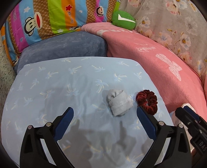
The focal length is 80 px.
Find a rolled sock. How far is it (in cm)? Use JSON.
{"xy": [119, 103], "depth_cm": 17.3}
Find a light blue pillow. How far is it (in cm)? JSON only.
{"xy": [51, 90], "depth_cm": 20.6}
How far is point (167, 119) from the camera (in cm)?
19.1
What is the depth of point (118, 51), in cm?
52.1
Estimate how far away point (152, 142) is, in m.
0.14
